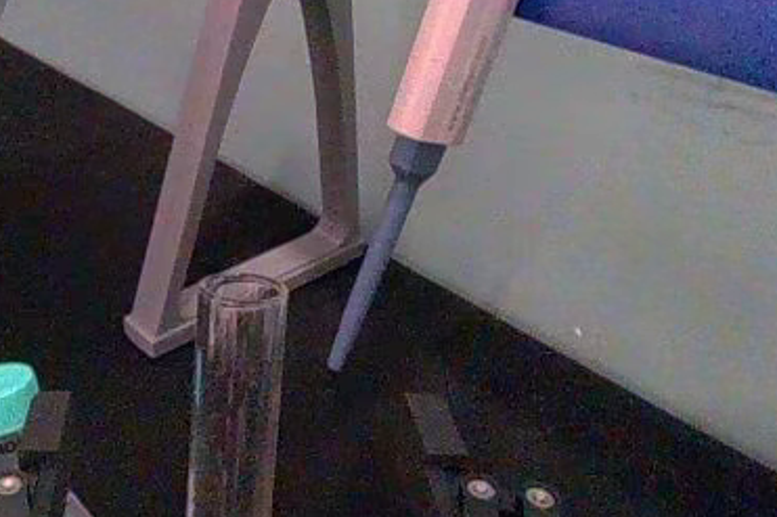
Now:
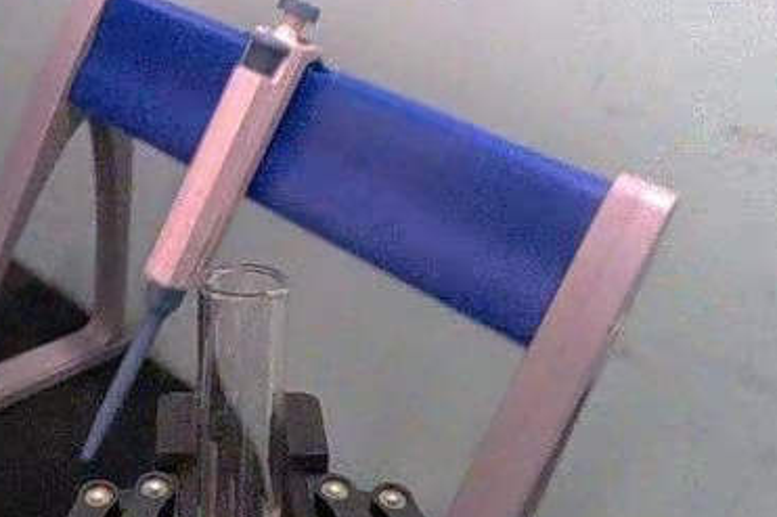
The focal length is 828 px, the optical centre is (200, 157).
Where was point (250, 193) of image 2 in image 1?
[519, 10]
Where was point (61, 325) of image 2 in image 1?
[286, 229]
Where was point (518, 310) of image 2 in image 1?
out of view
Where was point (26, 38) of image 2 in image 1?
out of view
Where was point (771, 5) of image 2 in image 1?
out of view
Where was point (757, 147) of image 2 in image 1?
out of view
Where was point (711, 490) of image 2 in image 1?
out of view
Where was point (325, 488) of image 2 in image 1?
on the gripper
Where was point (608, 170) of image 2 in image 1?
out of view
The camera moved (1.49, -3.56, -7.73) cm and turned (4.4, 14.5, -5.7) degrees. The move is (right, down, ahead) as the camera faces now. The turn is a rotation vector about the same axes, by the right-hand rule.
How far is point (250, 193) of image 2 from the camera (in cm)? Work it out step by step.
Same point in image 1: (519, 10)
Lens distortion: small
Corrected for the turn = (519, 10) rotated by (-4.4, -14.5, 5.7) degrees = (303, 102)
Disparity in y = 102 - 193 = -91 px
Pixels from centre = 102 - 157 = -55 px
Depth = (focal length * move down - pixels from centre * move ahead) / disparity = (828 * (-3.56) - (-55) * (-7.73)) / (-91) = (-2947.68 - 425.15) / (-91) = -3372.83 / (-91) = 37.1 cm
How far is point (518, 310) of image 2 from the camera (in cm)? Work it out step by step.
Same point in image 1: out of view, so can't triangulate
Estimated depth ~ 30.6 cm
